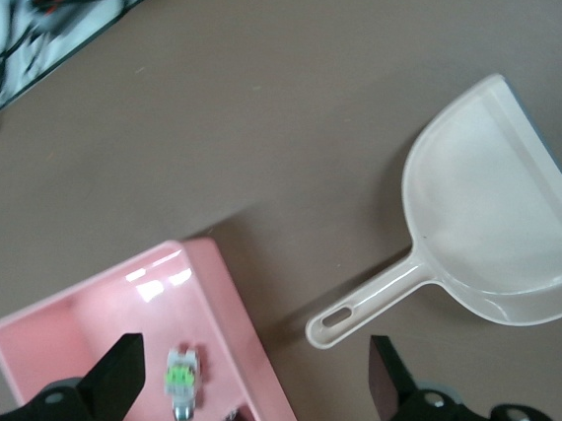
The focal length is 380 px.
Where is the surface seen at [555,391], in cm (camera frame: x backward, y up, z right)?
(-39.7, -19.1, 28.9)

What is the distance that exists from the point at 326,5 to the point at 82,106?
0.313 m

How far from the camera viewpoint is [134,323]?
1.551 ft

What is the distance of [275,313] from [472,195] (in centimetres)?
25.0

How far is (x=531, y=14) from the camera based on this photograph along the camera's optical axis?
379mm

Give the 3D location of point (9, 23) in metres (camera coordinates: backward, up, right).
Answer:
(-0.448, 0.220, -0.319)

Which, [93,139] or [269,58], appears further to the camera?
[93,139]

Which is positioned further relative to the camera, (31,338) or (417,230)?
(31,338)

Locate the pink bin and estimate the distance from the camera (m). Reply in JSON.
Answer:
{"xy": [89, 326], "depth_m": 0.484}

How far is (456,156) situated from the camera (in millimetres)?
395

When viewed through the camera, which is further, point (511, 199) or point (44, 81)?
point (44, 81)

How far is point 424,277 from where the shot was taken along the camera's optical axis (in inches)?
14.89

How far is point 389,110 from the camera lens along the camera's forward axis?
0.408 meters

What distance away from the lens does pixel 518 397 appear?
404mm

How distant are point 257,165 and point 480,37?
0.266 metres

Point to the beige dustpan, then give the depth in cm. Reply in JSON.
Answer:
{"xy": [501, 229], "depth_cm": 39.3}

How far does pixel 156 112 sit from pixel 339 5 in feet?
0.782

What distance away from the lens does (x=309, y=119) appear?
42.2 centimetres

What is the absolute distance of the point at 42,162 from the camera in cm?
48.1
